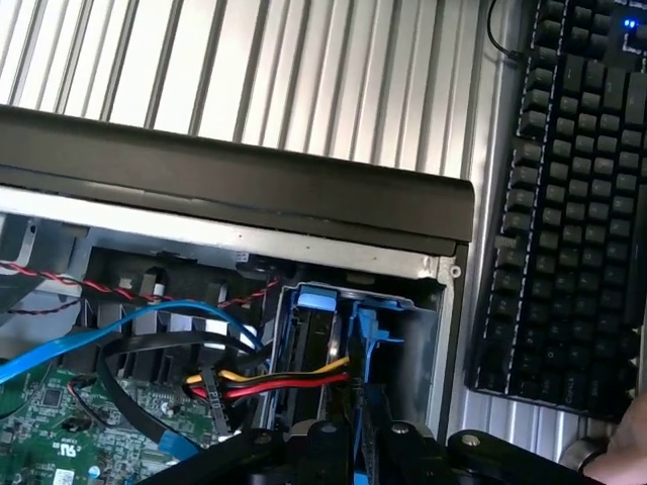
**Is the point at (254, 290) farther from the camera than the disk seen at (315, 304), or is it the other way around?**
the point at (254, 290)

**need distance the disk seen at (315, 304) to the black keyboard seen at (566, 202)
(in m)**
0.255 m

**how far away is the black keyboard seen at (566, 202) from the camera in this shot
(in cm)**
31.7 cm

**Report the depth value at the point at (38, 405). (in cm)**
29.4 cm

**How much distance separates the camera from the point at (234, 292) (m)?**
0.226 m

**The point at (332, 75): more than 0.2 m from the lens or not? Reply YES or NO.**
YES

